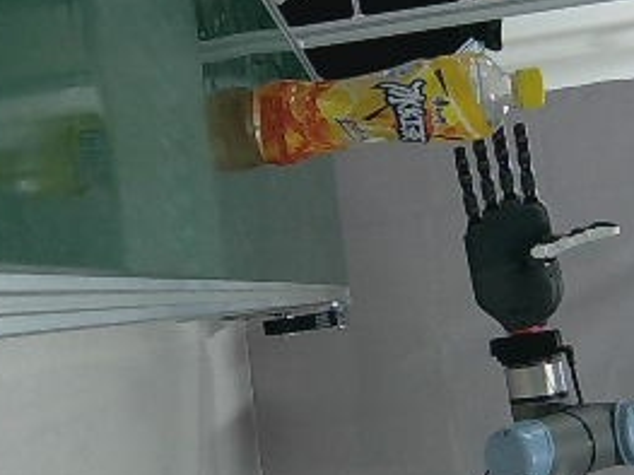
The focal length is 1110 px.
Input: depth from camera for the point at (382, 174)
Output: 174 cm
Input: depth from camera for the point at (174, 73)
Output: 58 cm
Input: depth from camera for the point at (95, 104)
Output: 43 cm
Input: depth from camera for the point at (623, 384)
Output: 171 cm
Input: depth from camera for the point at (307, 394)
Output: 176 cm
